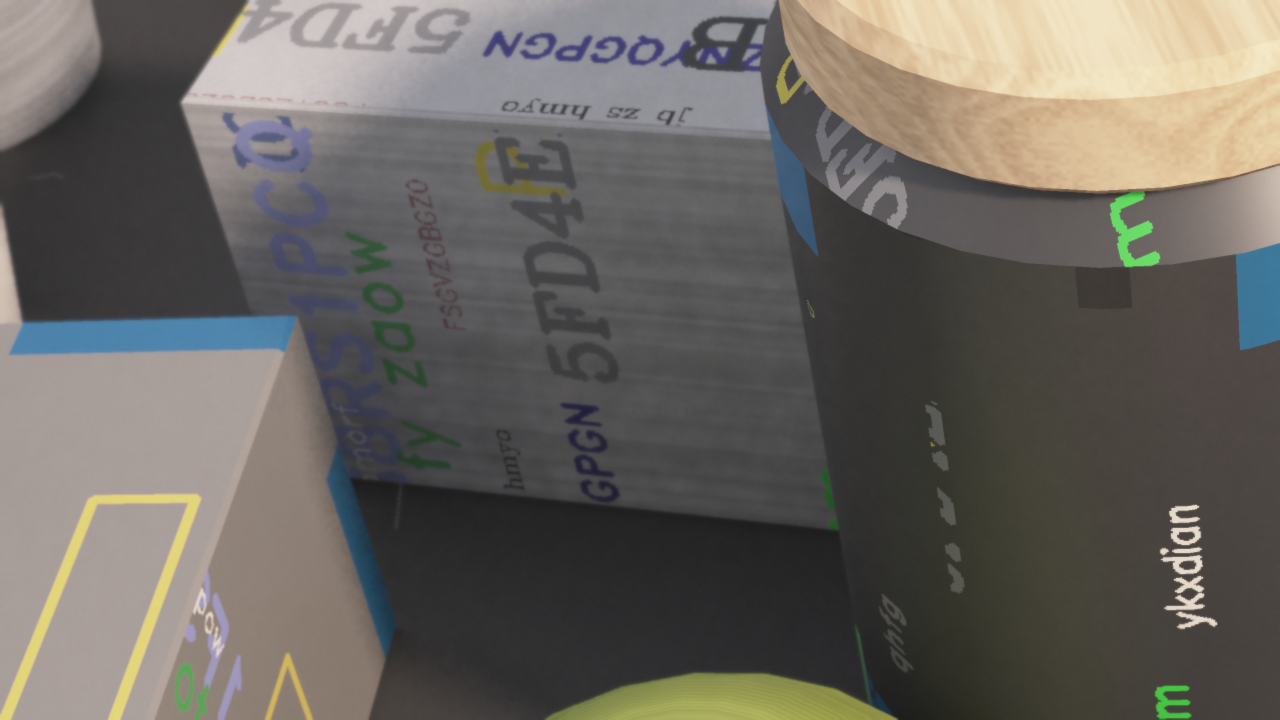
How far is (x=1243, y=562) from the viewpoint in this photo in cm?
31.2

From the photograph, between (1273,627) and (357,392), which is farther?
(357,392)

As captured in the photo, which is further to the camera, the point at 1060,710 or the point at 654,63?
the point at 654,63

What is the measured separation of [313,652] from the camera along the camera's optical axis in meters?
0.410

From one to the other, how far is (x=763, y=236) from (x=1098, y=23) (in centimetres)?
13.1

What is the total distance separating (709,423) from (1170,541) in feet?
0.449

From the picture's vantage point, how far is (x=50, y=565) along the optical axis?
0.376 m

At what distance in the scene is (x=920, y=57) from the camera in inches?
11.20

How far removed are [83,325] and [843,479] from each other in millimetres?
125

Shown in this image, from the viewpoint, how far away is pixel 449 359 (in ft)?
1.467

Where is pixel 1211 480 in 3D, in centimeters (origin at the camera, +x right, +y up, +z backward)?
(5.9, -1.2, -30.4)

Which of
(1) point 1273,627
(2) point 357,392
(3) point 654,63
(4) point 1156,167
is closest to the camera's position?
(4) point 1156,167

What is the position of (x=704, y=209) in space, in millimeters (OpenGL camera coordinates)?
(9, 21, -410)

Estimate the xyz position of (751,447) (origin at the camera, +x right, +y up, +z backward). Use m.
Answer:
(0.017, -0.013, -0.440)

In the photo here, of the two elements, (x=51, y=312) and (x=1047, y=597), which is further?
(x=51, y=312)

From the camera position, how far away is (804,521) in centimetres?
44.7

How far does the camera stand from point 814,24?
0.295 meters

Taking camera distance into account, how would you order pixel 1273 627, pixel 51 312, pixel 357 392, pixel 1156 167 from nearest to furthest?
pixel 1156 167 < pixel 1273 627 < pixel 357 392 < pixel 51 312

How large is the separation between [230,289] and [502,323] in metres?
0.094

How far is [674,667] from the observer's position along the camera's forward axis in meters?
0.432

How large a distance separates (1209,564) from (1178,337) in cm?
3.3

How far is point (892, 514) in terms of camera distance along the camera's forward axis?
0.330 m
